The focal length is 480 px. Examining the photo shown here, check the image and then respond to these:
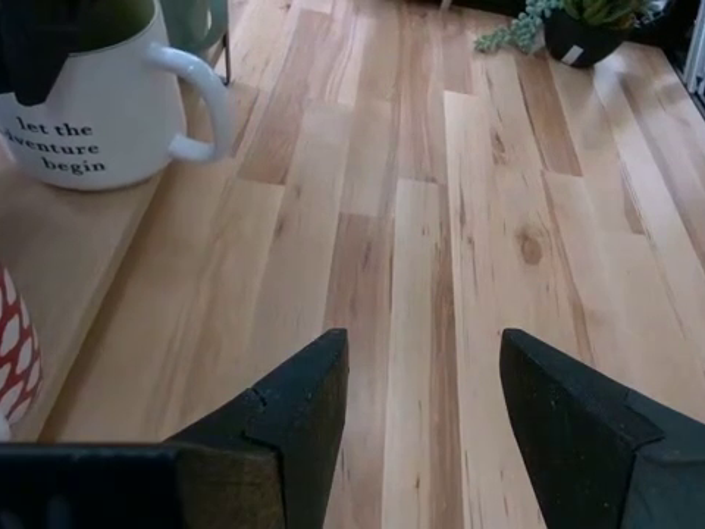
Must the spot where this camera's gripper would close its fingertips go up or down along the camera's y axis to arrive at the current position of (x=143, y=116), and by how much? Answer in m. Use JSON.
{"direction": "up", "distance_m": 0.101}

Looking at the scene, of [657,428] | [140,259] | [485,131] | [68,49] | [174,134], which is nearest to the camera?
[657,428]

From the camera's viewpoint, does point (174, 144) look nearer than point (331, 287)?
Yes

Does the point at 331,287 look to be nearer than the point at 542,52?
Yes

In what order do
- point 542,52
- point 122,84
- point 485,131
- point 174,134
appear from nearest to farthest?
1. point 122,84
2. point 174,134
3. point 485,131
4. point 542,52

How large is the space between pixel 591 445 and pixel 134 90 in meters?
0.267

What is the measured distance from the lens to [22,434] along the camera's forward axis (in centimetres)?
21.2

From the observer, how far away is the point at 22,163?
274mm

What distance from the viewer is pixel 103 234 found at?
0.898 ft

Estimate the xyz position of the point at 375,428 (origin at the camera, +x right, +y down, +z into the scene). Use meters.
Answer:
(0.013, 0.093, 0.269)

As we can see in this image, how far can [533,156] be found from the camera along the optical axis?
439mm

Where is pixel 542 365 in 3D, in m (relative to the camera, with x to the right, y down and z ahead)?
(0.034, 0.018, 0.083)

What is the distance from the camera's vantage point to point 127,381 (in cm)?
27.0

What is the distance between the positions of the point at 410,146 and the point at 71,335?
30.0cm

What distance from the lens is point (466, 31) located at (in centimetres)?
57.2

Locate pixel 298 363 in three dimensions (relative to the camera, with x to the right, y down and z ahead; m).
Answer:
(-0.009, 0.018, 0.086)

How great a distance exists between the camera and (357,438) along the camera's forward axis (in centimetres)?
26.4

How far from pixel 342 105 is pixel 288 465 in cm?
42.5

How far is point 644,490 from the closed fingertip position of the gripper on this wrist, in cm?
5.6

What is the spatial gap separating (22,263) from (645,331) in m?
0.394

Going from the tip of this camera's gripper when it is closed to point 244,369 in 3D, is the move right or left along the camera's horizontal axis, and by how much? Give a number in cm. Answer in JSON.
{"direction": "left", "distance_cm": 8.1}

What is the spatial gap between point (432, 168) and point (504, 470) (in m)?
0.251

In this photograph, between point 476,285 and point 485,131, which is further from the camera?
point 485,131

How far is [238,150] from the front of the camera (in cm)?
39.5

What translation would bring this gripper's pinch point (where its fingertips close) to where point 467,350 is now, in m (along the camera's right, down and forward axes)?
(0.057, 0.036, 0.198)

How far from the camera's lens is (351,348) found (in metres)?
0.297

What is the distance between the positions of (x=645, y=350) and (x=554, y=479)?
0.299 meters
